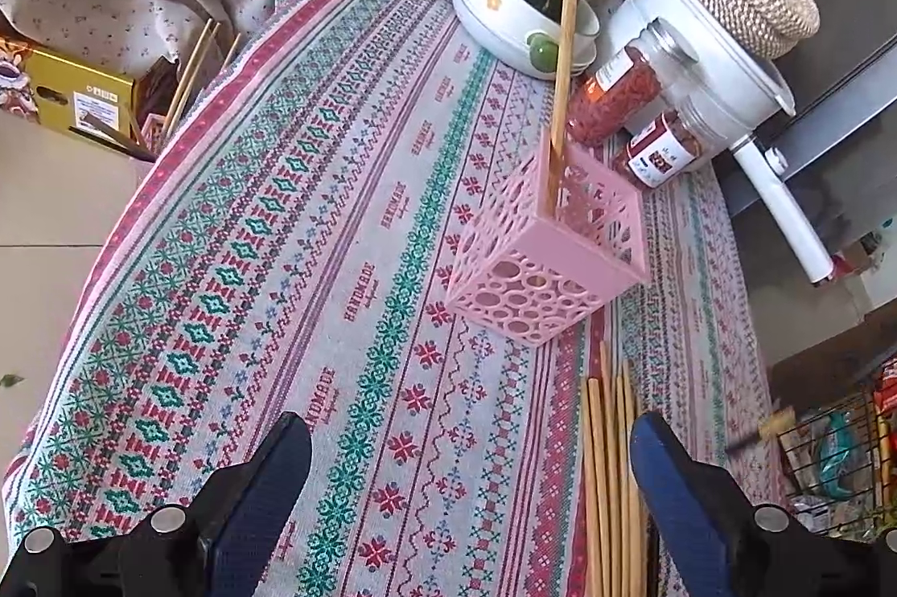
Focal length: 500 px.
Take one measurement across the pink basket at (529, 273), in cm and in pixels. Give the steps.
Physical span ≈ 11.7 cm
Opposite edges: (501, 331), (615, 172)
Apparent span = √((615 − 501)² + (331 − 172)²) = 196 px
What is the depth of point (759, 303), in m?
1.325
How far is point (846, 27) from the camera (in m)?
0.498
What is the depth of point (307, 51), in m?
0.329
